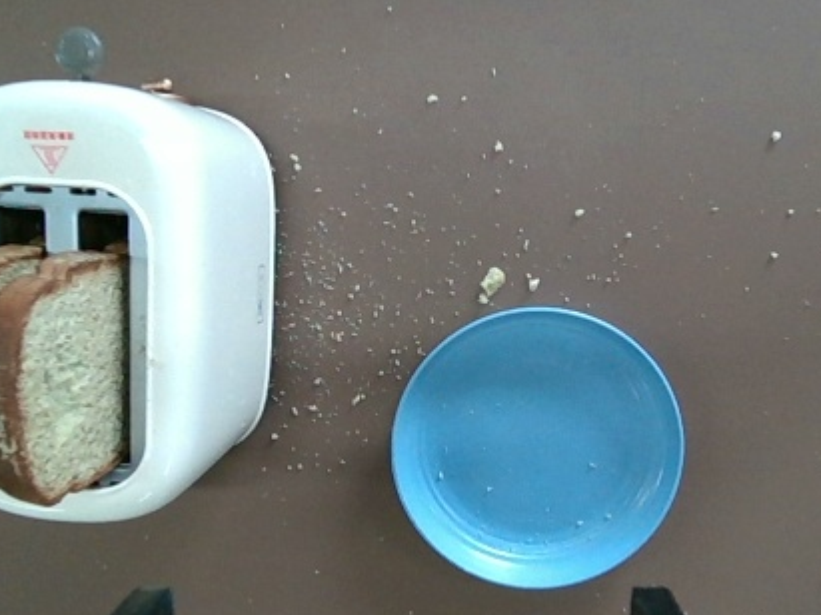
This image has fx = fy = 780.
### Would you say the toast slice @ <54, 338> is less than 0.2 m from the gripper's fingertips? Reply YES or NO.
NO

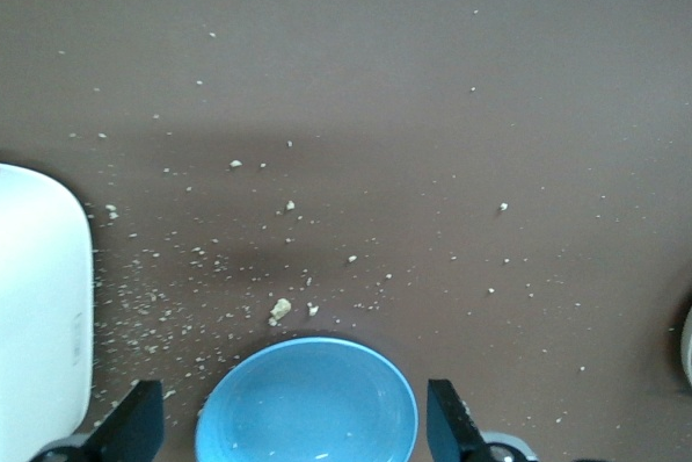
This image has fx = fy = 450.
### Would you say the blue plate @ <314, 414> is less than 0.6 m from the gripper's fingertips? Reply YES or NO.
YES

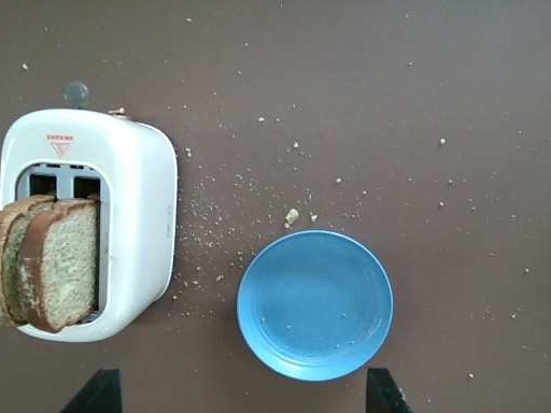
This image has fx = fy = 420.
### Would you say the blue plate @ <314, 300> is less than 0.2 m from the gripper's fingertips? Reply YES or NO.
NO

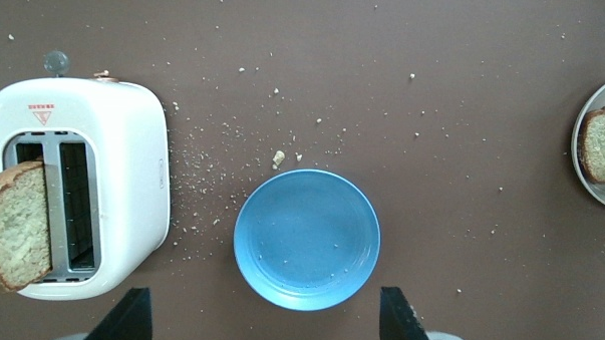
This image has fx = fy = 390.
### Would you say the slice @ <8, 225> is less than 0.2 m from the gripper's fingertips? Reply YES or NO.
NO

